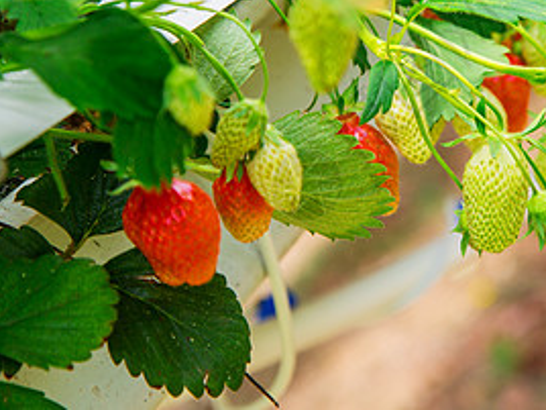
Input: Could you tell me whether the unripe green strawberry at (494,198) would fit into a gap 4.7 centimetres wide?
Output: yes
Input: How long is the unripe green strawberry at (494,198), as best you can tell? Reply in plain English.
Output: Probably 3.5 centimetres.
